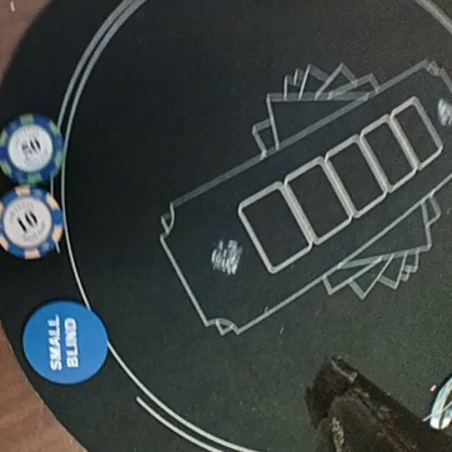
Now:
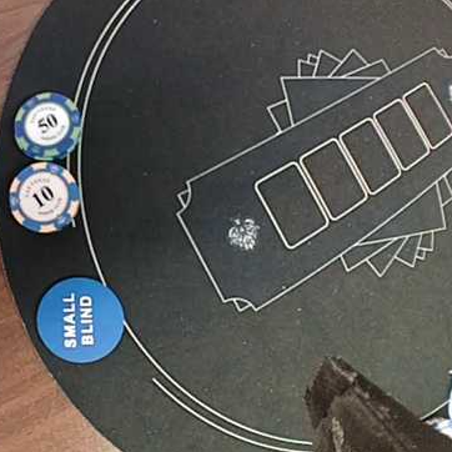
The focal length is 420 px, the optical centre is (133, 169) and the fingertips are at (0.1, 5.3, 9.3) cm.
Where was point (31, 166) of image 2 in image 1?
[15, 190]
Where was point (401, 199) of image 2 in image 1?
[386, 219]
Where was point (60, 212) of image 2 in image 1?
[44, 238]
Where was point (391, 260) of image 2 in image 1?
[374, 281]
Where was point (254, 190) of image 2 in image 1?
[237, 214]
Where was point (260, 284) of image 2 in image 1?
[242, 306]
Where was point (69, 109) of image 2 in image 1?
[52, 133]
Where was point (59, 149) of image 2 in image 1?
[42, 174]
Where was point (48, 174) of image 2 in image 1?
[31, 199]
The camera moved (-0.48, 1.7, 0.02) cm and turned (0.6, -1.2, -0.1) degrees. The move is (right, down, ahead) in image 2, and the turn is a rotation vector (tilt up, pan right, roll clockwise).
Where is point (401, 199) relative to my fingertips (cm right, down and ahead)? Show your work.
Same point in image 1: (386, 219)
Lens distortion: too large to triangulate
Depth ≈ 24.5 cm
Right of the camera ≈ 18.2 cm
Down from the camera ≈ 2.0 cm
Offset = (right, down, depth) - fingertips = (18.2, 2.0, 24.5) - (0.1, 5.3, 9.3) = (18.1, -3.3, 15.2) cm
Between the fingers? no
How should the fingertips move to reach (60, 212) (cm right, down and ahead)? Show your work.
Same point in image 1: (44, 238)
Lens distortion: small
With the camera's turn undone = (44, 238) rotated by (-0.6, 1.2, 0.1) degrees = (53, 242)
Parallax in y = 242 - 212 = 30 px
Pixels from centre = 242 - 169 = 73 px
Depth = (focal length * move down - pixels from centre * move ahead) / parallax = (420 * 1.7 - 73 * 0.02) / 30 = (714 - 1.46) / 30 = 712.54 / 30 = 23.8 cm
Right of the camera = (x - centre x) * depth / focal length = (60 - 133) * 23.8 / 420 = -4.1 cm
Down from the camera = (y - centre y) * depth / focal length = (212 - 169) * 23.8 / 420 = 2.4 cm
Offset = (right, down, depth) - fingertips = (-4.1, 2.4, 23.8) - (0.1, 5.3, 9.3) = (-4.2, -2.9, 14.5) cm
Between the fingers? no
